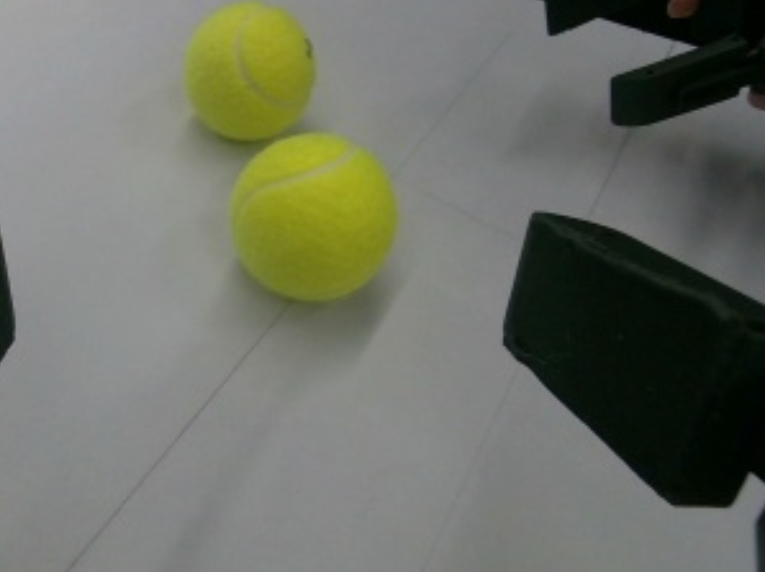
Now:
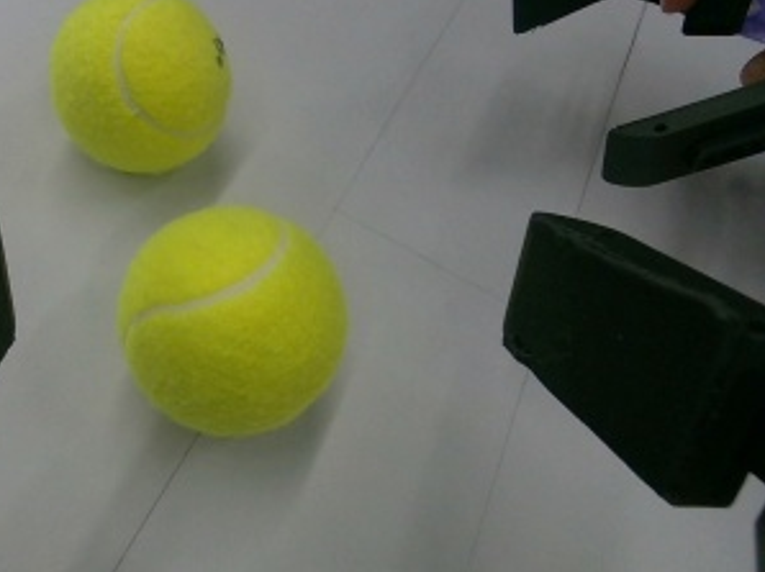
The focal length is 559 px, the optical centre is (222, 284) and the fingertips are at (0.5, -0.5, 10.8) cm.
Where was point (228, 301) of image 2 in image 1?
[314, 177]
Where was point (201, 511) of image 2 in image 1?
[282, 360]
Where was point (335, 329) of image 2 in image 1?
[387, 210]
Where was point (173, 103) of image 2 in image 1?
[274, 78]
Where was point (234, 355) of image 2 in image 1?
[316, 212]
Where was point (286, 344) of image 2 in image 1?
[352, 209]
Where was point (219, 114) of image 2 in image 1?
[307, 92]
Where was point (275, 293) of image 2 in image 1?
[345, 175]
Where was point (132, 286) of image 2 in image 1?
[244, 180]
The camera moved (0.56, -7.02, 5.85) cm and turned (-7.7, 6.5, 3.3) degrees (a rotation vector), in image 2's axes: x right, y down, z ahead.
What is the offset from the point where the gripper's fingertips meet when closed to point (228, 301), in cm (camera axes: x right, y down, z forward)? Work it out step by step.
In image 1: (314, 177)
Lens distortion: small
Corrected for the turn = (314, 177) rotated by (7.7, -6.5, -3.3) degrees = (243, 95)
Disparity in y = 95 - 301 = -206 px
Pixels from centre = 95 - 284 = -189 px
Depth = (focal length * move down - pixels from centre * move ahead) / disparity = (559 * (-7.02) - (-189) * 5.85) / (-206) = (-3924.18 - (-1105.65)) / (-206) = -2818.53 / (-206) = 13.7 cm
Right of the camera = (x - centre x) * depth / focal length = (228 - 222) * 13.7 / 559 = 0.1 cm
Down from the camera = (y - centre y) * depth / focal length = (301 - 284) * 13.7 / 559 = 0.4 cm
From the fingertips = (right, down, depth) - fingertips = (0.1, 0.4, 13.7) - (0.5, -0.5, 10.8) = (-0.4, 0.9, 2.9) cm
Between the fingers? no
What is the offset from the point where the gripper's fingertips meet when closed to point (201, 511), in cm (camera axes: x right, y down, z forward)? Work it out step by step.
In image 1: (282, 360)
Lens distortion: small
Corrected for the turn = (282, 360) rotated by (7.7, -6.5, -3.3) degrees = (220, 282)
Disparity in y = 282 - 511 = -229 px
Pixels from centre = 282 - 284 = -2 px
Depth = (focal length * move down - pixels from centre * move ahead) / disparity = (559 * (-7.02) - (-2) * 5.85) / (-229) = (-3924.18 - (-11.7)) / (-229) = -3912.48 / (-229) = 17.1 cm
Right of the camera = (x - centre x) * depth / focal length = (201 - 222) * 17.1 / 559 = -0.6 cm
Down from the camera = (y - centre y) * depth / focal length = (511 - 284) * 17.1 / 559 = 6.9 cm
From the fingertips = (right, down, depth) - fingertips = (-0.6, 6.9, 17.1) - (0.5, -0.5, 10.8) = (-1.1, 7.4, 6.3) cm
Between the fingers? no
